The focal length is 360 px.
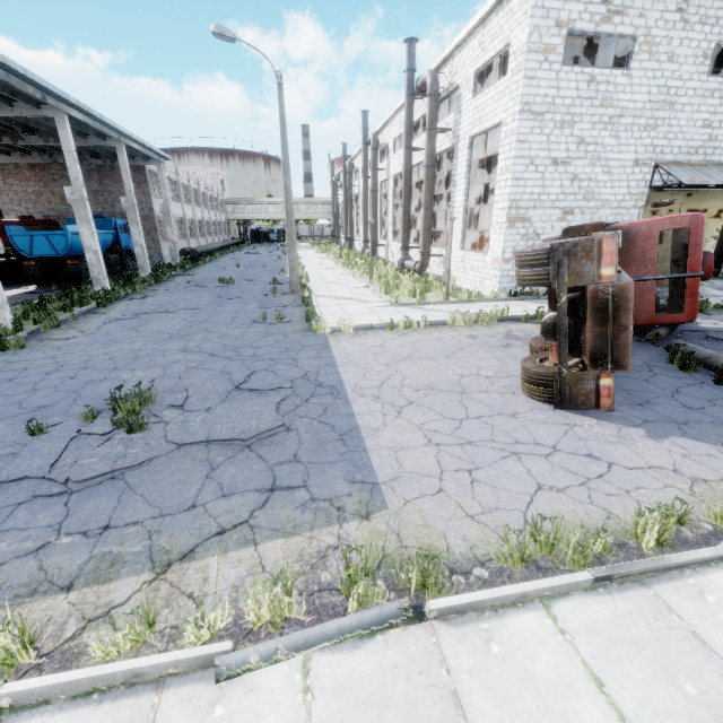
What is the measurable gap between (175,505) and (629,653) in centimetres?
445

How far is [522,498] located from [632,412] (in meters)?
3.39

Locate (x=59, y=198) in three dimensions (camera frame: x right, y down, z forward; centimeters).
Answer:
(-2315, -1250, 2769)

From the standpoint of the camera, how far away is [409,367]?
8211 millimetres

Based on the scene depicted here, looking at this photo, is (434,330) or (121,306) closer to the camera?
(434,330)

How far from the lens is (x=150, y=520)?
399 cm

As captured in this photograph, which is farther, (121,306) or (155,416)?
(121,306)

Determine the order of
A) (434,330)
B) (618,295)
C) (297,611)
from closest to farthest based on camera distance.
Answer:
(297,611)
(618,295)
(434,330)

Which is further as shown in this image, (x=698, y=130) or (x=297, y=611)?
(x=698, y=130)

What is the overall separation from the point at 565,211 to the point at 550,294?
11.4 m

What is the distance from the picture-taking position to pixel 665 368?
798 centimetres

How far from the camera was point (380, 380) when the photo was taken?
7566mm

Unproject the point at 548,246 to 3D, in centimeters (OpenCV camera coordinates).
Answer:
(296, -181, 571)

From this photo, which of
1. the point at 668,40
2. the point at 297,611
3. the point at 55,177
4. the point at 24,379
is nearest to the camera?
the point at 297,611

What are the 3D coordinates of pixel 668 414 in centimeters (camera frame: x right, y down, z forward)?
(517, 88, 609)

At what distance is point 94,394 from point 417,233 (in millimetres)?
24936

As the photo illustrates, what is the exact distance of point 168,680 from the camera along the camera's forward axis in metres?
2.57

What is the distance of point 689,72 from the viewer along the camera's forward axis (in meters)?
14.0

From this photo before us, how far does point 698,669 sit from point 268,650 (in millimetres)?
3106

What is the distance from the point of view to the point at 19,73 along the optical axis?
484 inches

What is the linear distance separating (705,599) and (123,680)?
4.64m

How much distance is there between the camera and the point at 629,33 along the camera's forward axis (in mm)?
13172

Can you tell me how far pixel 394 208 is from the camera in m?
30.3
